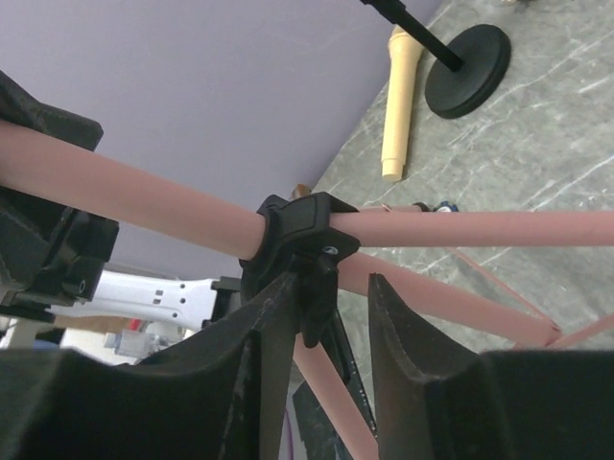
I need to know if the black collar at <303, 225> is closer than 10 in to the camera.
yes
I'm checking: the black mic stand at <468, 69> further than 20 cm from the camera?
yes
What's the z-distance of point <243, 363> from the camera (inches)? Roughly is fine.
3
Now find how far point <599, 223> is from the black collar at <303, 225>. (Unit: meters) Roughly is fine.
0.11
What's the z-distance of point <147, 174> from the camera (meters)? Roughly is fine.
0.15
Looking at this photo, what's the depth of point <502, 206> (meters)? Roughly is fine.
0.38
